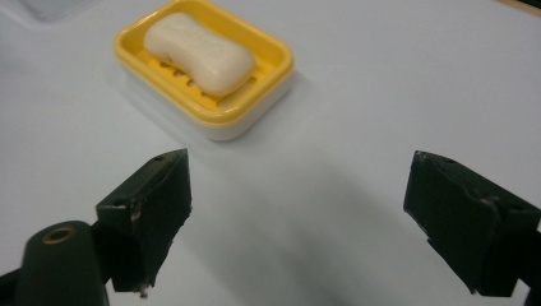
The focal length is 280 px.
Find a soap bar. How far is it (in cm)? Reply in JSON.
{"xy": [217, 61], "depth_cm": 20.2}
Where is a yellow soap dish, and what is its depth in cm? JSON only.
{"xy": [222, 115], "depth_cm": 18.5}
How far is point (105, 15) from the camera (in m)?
0.289
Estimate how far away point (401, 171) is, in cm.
21.0
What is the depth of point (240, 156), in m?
0.211
